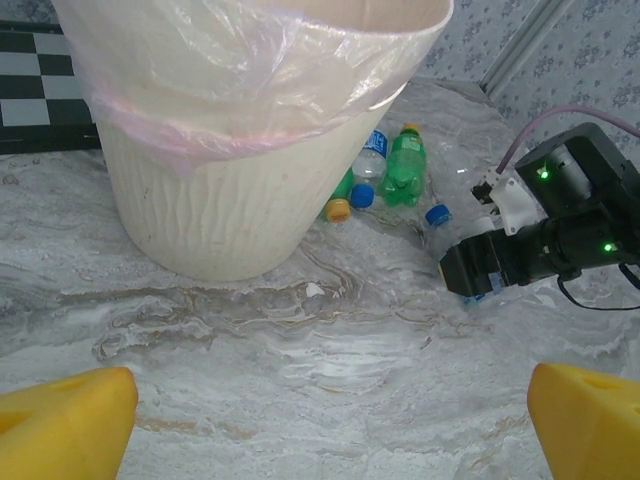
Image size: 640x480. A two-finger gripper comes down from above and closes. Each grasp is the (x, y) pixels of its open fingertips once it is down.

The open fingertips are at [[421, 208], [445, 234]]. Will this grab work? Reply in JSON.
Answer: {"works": true}

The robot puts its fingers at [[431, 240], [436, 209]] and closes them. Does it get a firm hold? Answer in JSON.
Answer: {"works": true}

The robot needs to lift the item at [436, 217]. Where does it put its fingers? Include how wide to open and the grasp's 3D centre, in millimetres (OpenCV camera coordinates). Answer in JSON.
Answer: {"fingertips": [[419, 217], [444, 226]], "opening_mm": 42, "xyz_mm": [155, -27, 567]}

